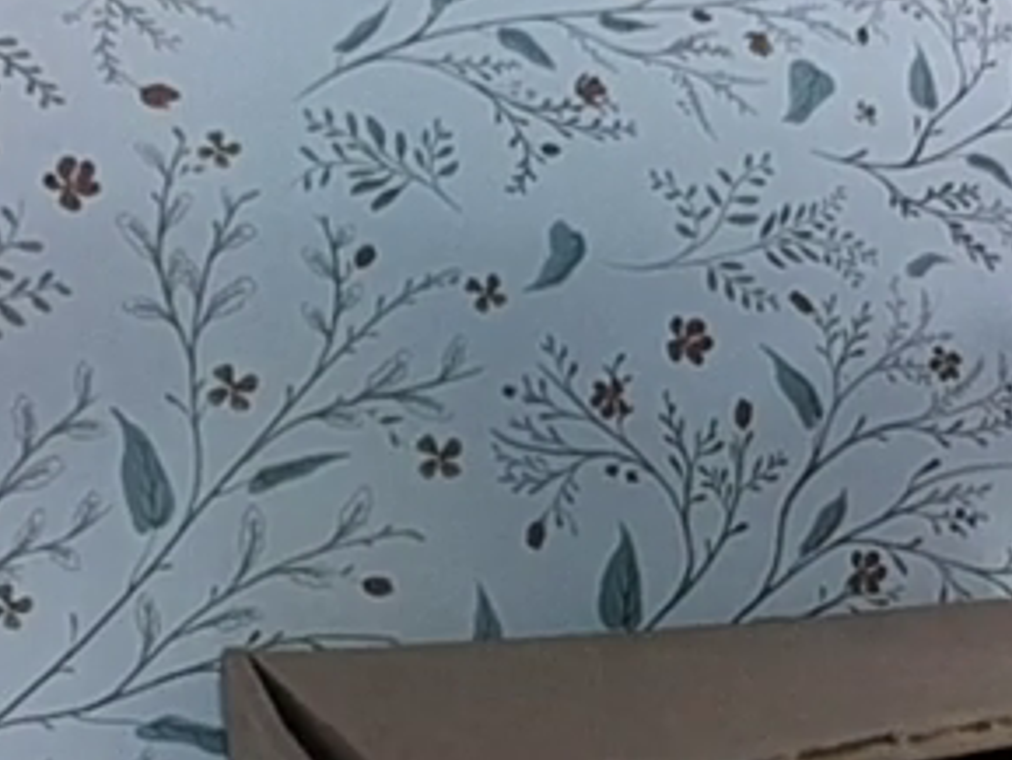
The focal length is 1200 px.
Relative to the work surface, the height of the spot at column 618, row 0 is 0 in.
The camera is 13 in above the work surface.
